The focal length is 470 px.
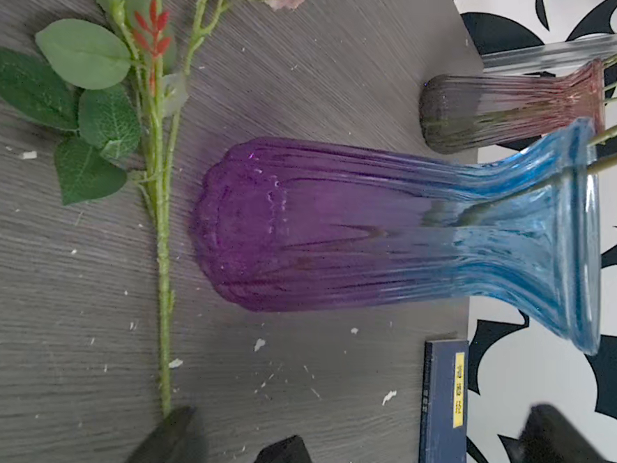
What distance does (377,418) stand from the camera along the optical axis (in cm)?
51.3

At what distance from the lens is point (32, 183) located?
0.226 meters

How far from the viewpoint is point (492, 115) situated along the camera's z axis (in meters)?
0.552

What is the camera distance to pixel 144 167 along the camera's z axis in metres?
0.273

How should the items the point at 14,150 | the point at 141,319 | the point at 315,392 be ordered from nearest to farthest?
the point at 14,150, the point at 141,319, the point at 315,392

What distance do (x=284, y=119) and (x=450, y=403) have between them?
46.7cm

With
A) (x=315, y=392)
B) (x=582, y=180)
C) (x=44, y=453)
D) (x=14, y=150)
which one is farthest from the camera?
(x=315, y=392)

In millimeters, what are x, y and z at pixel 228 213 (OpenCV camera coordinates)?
(-45, -12, 281)

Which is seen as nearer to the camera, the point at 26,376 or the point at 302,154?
the point at 26,376

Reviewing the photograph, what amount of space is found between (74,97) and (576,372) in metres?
0.776

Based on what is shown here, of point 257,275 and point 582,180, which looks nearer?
point 582,180

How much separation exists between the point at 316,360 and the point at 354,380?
70mm

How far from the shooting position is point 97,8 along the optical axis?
0.243 meters

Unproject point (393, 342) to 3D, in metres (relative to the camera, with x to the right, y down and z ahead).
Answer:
(0.100, 0.115, 0.542)

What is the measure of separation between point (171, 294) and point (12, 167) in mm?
106

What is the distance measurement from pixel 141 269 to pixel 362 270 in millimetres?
124

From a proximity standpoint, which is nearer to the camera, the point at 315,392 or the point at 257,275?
the point at 257,275

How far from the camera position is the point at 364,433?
489 mm

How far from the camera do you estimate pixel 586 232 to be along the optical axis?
17.2cm

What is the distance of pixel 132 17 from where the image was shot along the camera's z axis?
24.1 cm

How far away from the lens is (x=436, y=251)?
0.736 ft

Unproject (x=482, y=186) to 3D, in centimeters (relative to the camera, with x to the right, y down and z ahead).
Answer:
(8.3, -2.0, 21.2)

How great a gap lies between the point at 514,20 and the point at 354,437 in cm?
69.6
